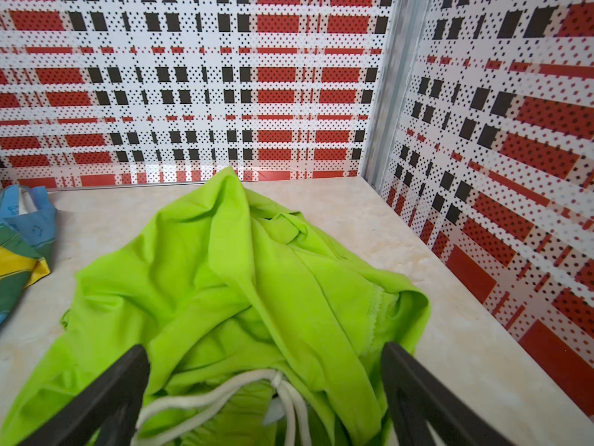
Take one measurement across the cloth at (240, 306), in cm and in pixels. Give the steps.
True size: about 24.1 cm
Edge pixels: (71, 306), (429, 306)
Size in pixels = 429 - 71 = 358 px
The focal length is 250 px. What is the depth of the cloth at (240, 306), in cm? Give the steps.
Depth = focal length * true size / size in pixels = 250 * 24.1 / 358 = 16.8 cm
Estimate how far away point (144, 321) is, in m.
0.16
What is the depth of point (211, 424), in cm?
13.3
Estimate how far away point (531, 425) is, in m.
0.17
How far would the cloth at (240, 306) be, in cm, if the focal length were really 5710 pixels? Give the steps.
Depth = focal length * true size / size in pixels = 5710 * 24.1 / 358 = 384.4 cm
